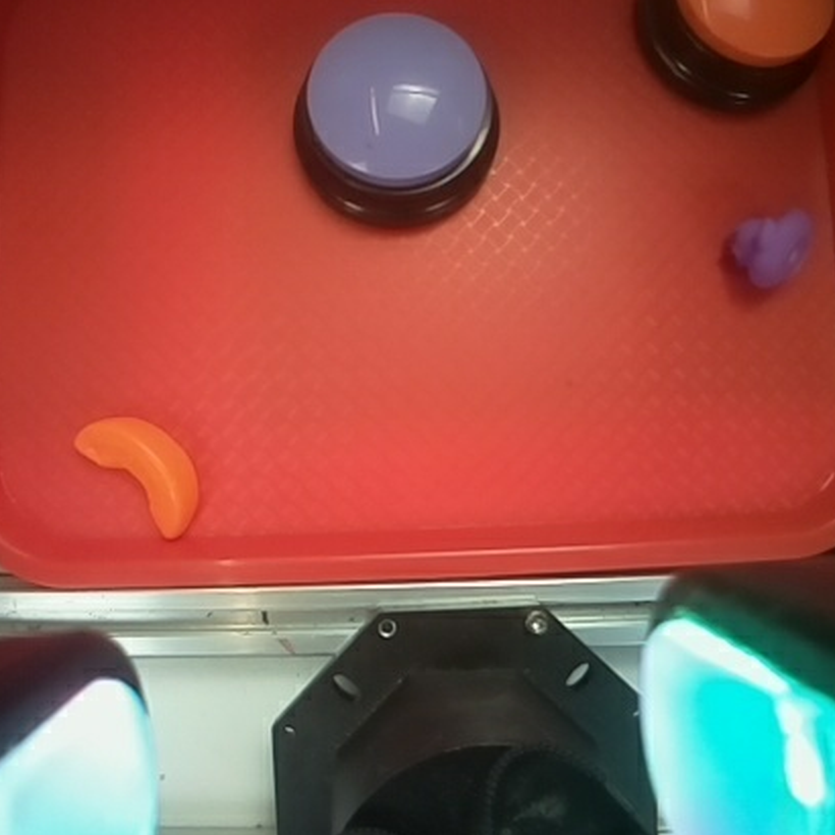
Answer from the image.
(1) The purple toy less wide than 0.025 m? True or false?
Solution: False.
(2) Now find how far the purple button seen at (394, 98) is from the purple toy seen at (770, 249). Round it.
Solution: It comes to 0.18 m.
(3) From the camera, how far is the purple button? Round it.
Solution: 0.27 m or so.
